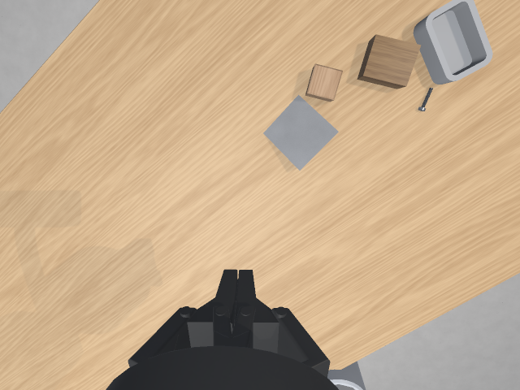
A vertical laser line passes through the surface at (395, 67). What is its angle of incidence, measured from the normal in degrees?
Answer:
0
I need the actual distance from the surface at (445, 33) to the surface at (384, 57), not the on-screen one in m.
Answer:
0.075
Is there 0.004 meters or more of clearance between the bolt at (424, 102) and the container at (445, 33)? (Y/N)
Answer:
Y
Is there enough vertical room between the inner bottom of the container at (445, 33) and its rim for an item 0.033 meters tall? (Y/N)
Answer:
N
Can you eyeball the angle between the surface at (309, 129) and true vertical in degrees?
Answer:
67
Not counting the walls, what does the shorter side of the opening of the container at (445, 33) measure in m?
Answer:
0.035
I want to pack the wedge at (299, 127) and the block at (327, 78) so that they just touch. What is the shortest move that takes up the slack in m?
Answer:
0.004
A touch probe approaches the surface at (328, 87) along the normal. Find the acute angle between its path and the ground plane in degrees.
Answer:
90
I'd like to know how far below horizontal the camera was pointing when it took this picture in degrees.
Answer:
75
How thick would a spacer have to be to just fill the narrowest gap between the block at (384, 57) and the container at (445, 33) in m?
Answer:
0.009
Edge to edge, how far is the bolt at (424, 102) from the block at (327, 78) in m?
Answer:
0.099
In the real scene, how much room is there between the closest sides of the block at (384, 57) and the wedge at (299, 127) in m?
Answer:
0.057
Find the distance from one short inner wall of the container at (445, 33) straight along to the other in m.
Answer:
0.061
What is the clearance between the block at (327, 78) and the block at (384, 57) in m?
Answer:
0.022
